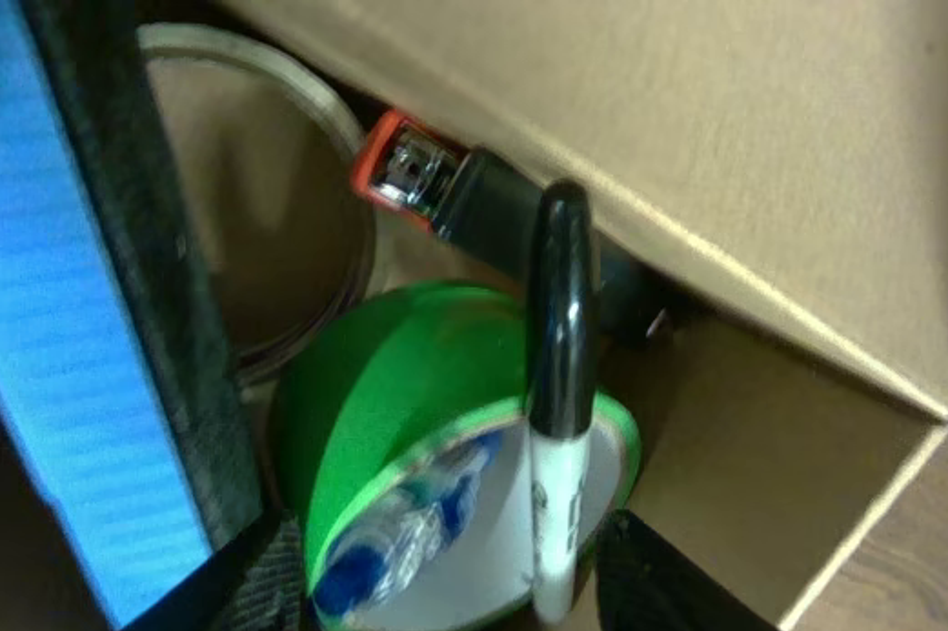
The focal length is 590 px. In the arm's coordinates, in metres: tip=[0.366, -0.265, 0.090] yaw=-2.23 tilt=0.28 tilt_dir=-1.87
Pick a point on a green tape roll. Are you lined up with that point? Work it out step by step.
Green tape roll: at (404, 382)
Going straight down, the gripper lands at: (419, 457)
Offset right in the picture ~ 0.000 m
Offset up in the picture ~ 0.009 m
Picture right, in the arm's axes = (cos(yaw), sin(yaw)) = (cos(-2.23), sin(-2.23)) = (-0.612, -0.790)
Picture up, in the arm's axes = (-sin(yaw), cos(yaw)) = (0.790, -0.612)
Move = offset right * picture right + offset up * picture up = 0.000 * (-0.612, -0.790) + 0.009 * (0.790, -0.612) = (0.007, -0.006) m
New position = tip + move = (0.366, -0.265) + (0.007, -0.006) = (0.373, -0.271) m
Distance to move = sqrt(0.007**2 + (-0.006)**2) = 0.009 m
Lined up (within 0.02 m)? 0.009 < 0.02, so yes
